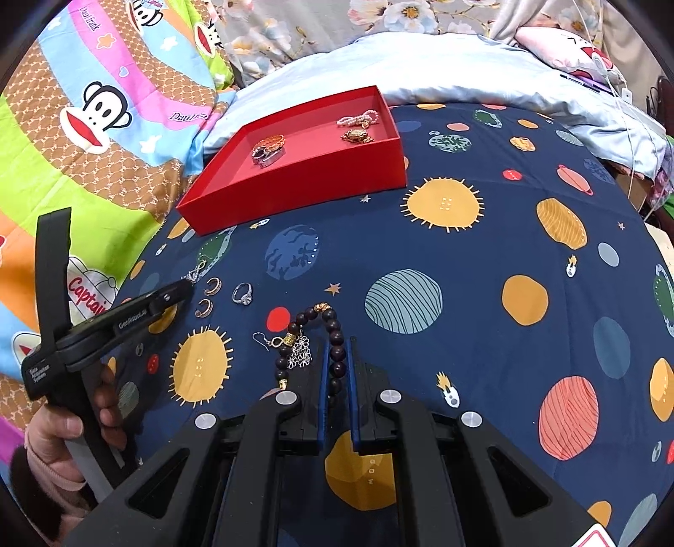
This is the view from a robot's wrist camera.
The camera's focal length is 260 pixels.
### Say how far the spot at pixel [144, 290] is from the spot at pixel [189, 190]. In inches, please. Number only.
5.3

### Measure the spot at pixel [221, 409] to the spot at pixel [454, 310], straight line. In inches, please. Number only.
6.4

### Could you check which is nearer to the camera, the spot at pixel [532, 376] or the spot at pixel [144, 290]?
spot at pixel [532, 376]

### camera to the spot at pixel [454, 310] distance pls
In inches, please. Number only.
5.7

